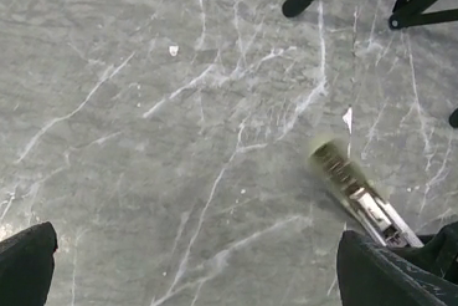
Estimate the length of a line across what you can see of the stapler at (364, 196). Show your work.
Actual size: about 3.0 cm
Edges: (347, 210), (374, 189)
Size in pixels = sqrt((374 - 347)^2 + (210 - 189)^2) = 34 px
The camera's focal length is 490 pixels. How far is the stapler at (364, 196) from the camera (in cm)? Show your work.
Depth = focal length * actual size / size in pixels = 490 * 3.0 / 34 = 43.2 cm
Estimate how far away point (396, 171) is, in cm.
46.7
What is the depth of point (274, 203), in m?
0.42
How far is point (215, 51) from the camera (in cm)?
43.3
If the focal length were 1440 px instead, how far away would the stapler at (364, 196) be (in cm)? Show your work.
Depth = focal length * actual size / size in pixels = 1440 * 3.0 / 34 = 127.1 cm
